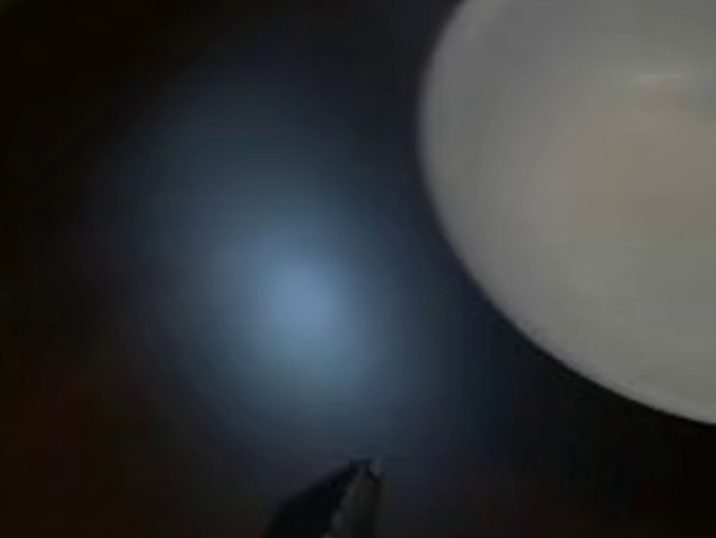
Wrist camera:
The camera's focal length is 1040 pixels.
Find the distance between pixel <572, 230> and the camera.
Around 290 millimeters.
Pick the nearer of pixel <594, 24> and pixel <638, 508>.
Pixel <638, 508>.
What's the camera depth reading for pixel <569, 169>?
Around 299 millimeters.
